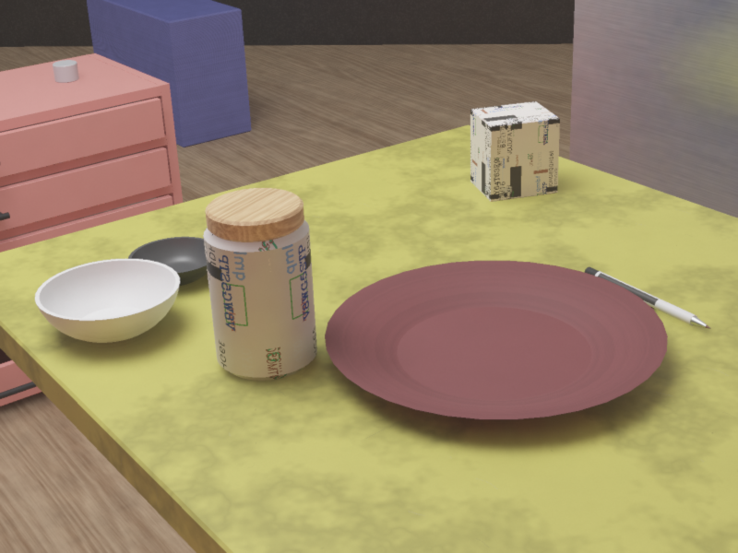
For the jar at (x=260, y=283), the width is 71 millimetres.
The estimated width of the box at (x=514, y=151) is 87 millimetres.
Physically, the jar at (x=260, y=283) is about 137 millimetres in length.
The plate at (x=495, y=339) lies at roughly 869 millimetres from the camera.
